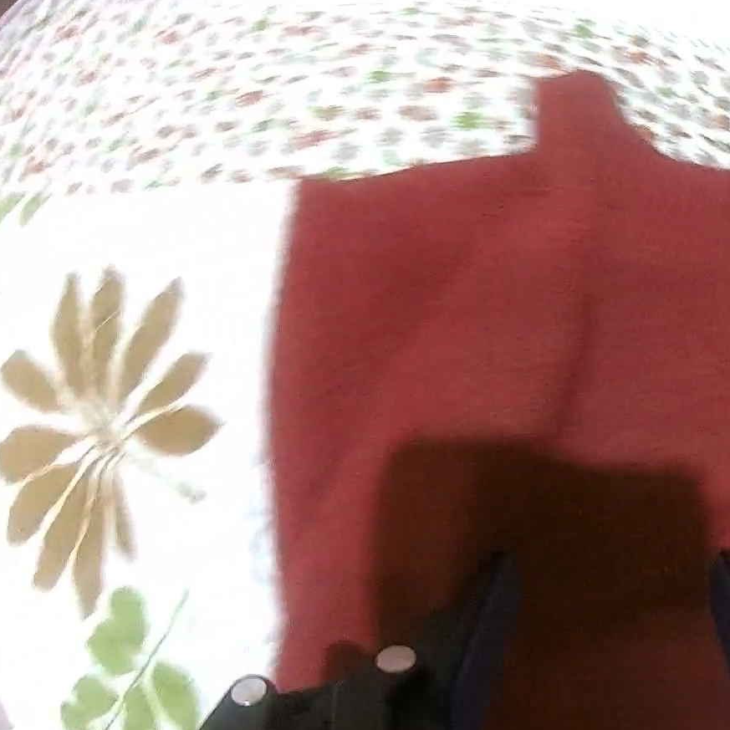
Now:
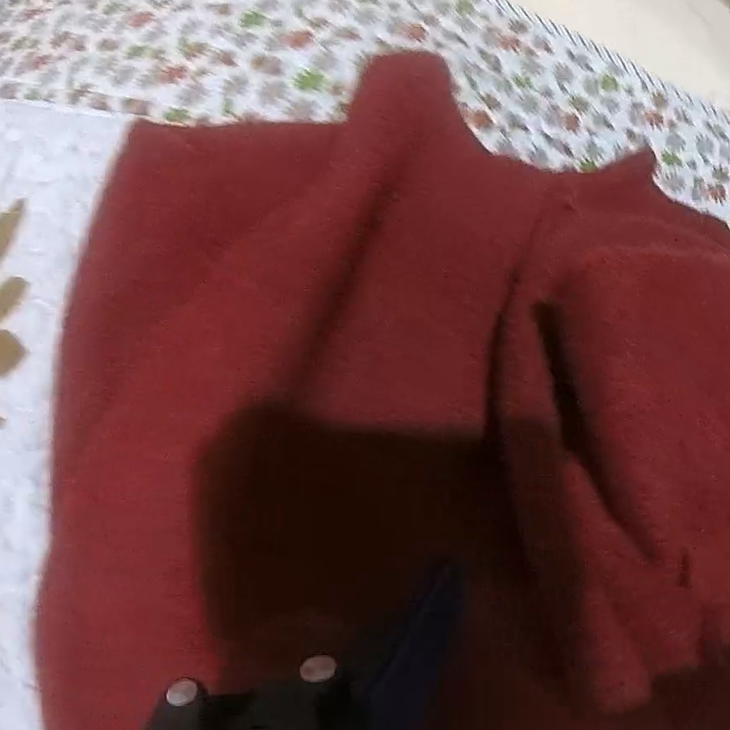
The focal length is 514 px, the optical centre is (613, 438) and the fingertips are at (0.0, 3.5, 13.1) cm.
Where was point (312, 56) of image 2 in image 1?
[460, 98]
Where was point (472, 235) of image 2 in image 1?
[687, 245]
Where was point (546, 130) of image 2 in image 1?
[705, 133]
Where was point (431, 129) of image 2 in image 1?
[616, 143]
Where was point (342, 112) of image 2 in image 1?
[517, 143]
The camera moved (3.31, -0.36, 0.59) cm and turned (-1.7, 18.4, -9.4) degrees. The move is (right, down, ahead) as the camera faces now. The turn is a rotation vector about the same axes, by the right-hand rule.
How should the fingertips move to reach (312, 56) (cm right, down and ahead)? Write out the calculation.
Same point in image 1: (460, 98)
Lens distortion: too large to triangulate
Depth by eye ≈ 14.4 cm
Right of the camera ≈ -12.8 cm
Down from the camera ≈ -16.3 cm
From the fingertips = (right, down, depth) − fingertips = (-12.8, -16.3, 14.4) − (0.0, 3.5, 13.1) = (-12.8, -19.8, 1.3) cm
Between the fingers? no
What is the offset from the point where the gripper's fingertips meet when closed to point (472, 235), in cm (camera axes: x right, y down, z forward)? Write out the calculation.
Same point in image 1: (687, 245)
Lens distortion: too large to triangulate
Depth by eye ≈ 17.3 cm
Right of the camera ≈ -5.1 cm
Down from the camera ≈ -7.4 cm
From the fingertips = (right, down, depth) − fingertips = (-5.1, -7.4, 17.3) − (0.0, 3.5, 13.1) = (-5.1, -10.9, 4.2) cm
Between the fingers? no
